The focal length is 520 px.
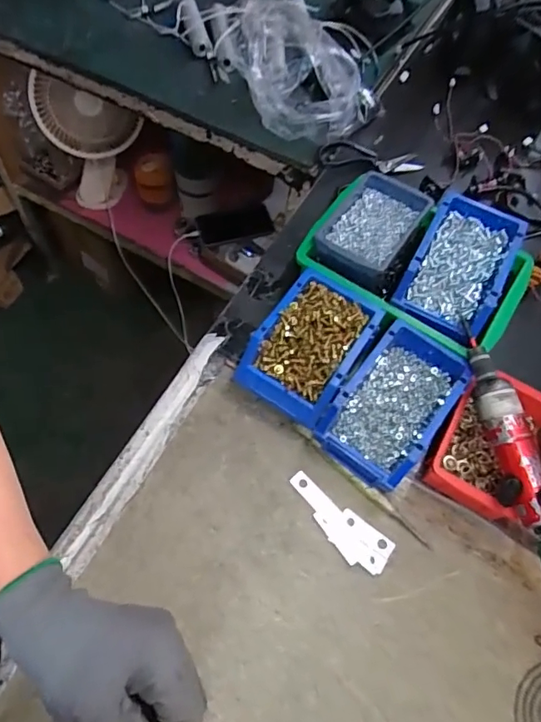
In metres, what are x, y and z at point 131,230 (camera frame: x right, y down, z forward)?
(-0.320, -0.300, 1.181)

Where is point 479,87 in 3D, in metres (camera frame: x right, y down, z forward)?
(0.347, -0.455, 0.878)

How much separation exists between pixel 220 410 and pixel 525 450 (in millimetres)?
315

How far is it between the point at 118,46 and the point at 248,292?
542mm

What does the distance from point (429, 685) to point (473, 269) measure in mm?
432

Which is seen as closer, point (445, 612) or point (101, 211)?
point (445, 612)

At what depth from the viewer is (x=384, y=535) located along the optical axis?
547 mm

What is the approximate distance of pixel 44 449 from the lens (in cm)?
133.1

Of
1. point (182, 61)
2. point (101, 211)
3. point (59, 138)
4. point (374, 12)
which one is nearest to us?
point (182, 61)

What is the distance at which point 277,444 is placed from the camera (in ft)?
1.91

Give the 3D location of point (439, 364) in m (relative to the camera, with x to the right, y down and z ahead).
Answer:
(0.190, 0.004, 0.594)

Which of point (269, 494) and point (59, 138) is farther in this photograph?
point (59, 138)

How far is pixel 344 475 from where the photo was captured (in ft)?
1.87

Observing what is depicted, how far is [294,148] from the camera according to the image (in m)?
0.77

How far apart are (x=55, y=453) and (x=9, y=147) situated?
29.53 inches

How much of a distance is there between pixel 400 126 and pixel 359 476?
585 millimetres

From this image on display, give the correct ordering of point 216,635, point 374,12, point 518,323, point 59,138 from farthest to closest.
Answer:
point 59,138 > point 374,12 > point 518,323 > point 216,635

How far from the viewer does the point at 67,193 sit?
1.19 meters

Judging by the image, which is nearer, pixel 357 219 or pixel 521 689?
pixel 521 689

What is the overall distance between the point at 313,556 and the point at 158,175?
87.3cm

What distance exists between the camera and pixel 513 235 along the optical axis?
23.95 inches

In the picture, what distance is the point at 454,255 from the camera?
61.3 centimetres

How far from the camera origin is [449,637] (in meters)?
0.50
